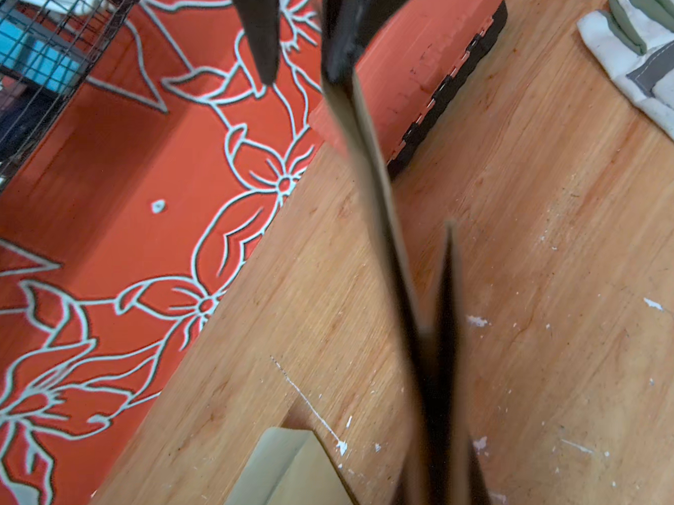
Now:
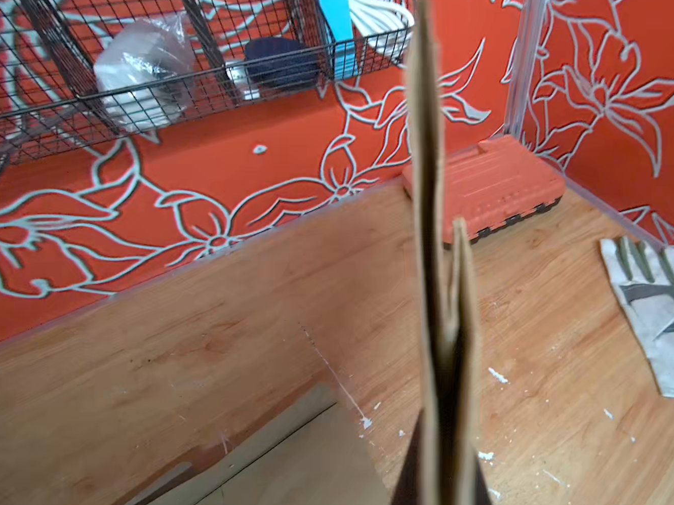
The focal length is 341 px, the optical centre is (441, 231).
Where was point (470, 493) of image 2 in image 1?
on the gripper
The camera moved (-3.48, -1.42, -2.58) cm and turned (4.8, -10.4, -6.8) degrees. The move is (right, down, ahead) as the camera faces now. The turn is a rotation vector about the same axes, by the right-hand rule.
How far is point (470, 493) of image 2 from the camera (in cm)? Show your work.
Same point in image 1: it moves with the camera, so can't triangulate
Estimated depth ≈ 6.7 cm
